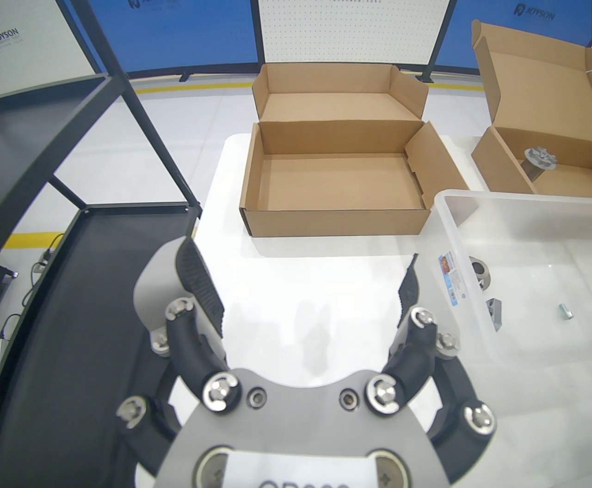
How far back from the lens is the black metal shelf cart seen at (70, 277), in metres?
0.527m.
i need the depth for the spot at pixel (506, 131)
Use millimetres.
392mm.
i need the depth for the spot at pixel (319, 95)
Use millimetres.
497mm.
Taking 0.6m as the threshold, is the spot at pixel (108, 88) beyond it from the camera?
No.
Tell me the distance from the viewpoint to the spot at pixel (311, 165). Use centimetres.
42.4cm.
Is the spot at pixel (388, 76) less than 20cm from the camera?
No.
